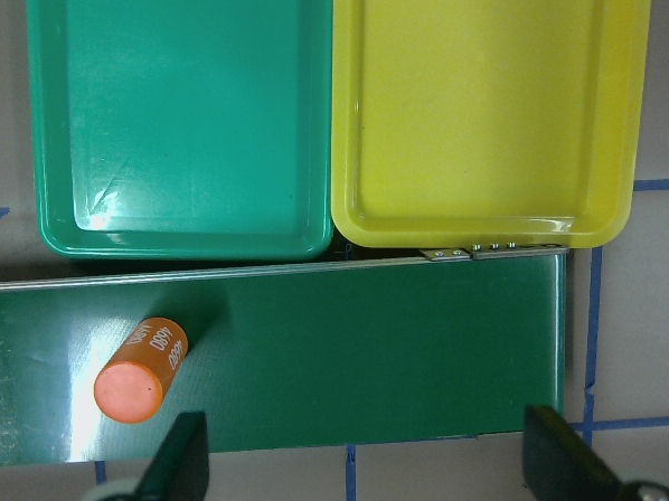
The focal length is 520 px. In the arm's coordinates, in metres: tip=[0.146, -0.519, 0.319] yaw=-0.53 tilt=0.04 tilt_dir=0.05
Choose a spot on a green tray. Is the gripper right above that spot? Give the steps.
Green tray: at (180, 76)
Spot straight below the gripper: (328, 277)
Offset right in the image ≈ -0.123 m
Offset up in the image ≈ 0.170 m
Image right, in the arm's axes = (cos(yaw), sin(yaw)) = (cos(-0.53), sin(-0.53)) = (0.863, -0.506)
Image up, in the arm's axes = (-sin(yaw), cos(yaw)) = (0.506, 0.863)
Move = offset right * image right + offset up * image up = -0.123 * (0.863, -0.506) + 0.170 * (0.506, 0.863) = (-0.020, 0.209) m
Target = tip + move = (0.146, -0.519) + (-0.020, 0.209) = (0.126, -0.310) m
Length of the move = sqrt((-0.020)^2 + 0.209^2) = 0.210 m
Lined up (within 0.02 m)? 0.210 >= 0.02, so no
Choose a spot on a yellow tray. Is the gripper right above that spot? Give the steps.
Yellow tray: at (489, 78)
Spot straight below the gripper: (328, 277)
Offset right in the image ≈ 0.150 m
Offset up in the image ≈ 0.164 m
Image right, in the arm's axes = (cos(yaw), sin(yaw)) = (cos(-0.53), sin(-0.53)) = (0.863, -0.506)
Image up, in the arm's axes = (-sin(yaw), cos(yaw)) = (0.506, 0.863)
Move = offset right * image right + offset up * image up = 0.150 * (0.863, -0.506) + 0.164 * (0.506, 0.863) = (0.212, 0.066) m
Target = tip + move = (0.146, -0.519) + (0.212, 0.066) = (0.358, -0.453) m
Length of the move = sqrt(0.212^2 + 0.066^2) = 0.222 m
Lined up (within 0.02 m)? 0.222 >= 0.02, so no
